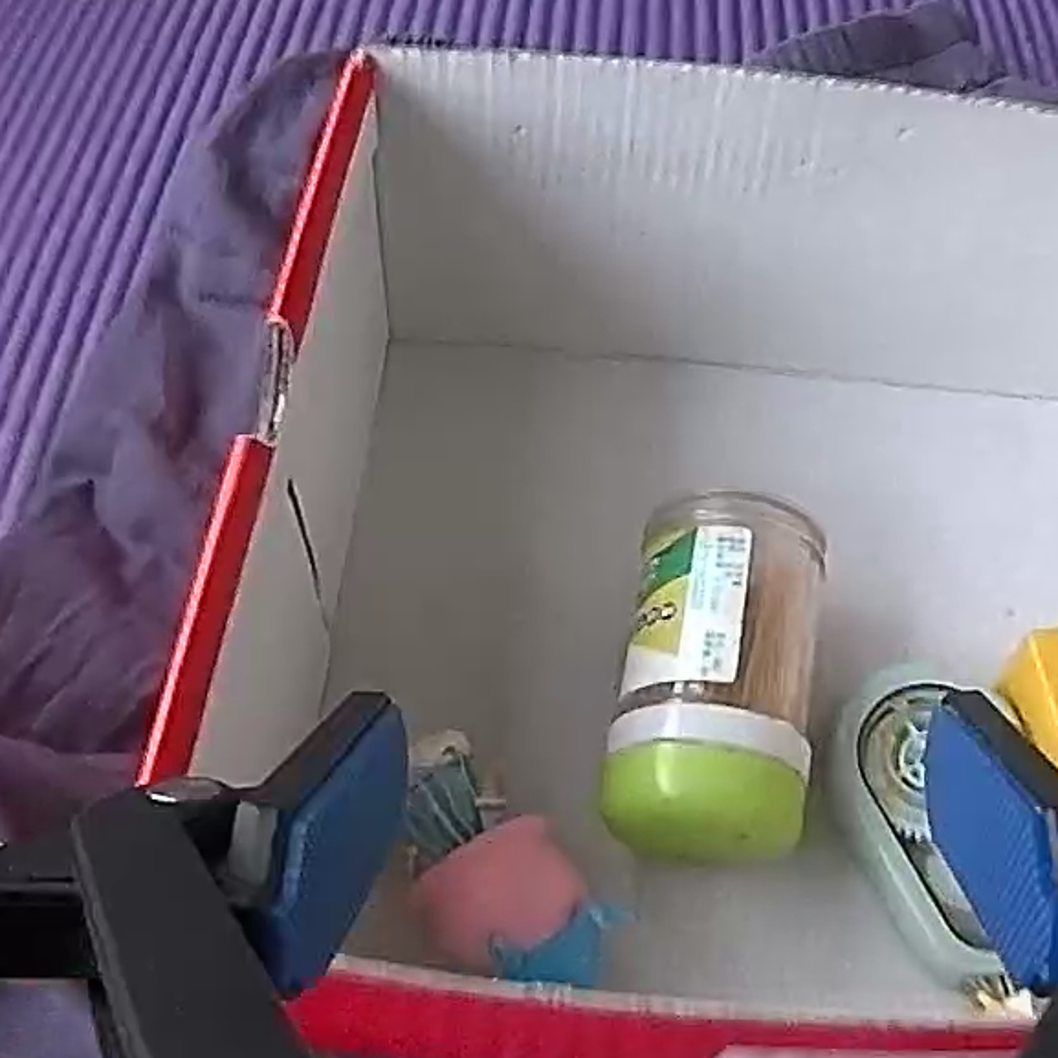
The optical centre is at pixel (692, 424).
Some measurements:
Output the position of the green-lidded jar relative to the camera: x, y, z in inches, axes x right, y down, z forward.
[0.3, 3.1, 11.2]
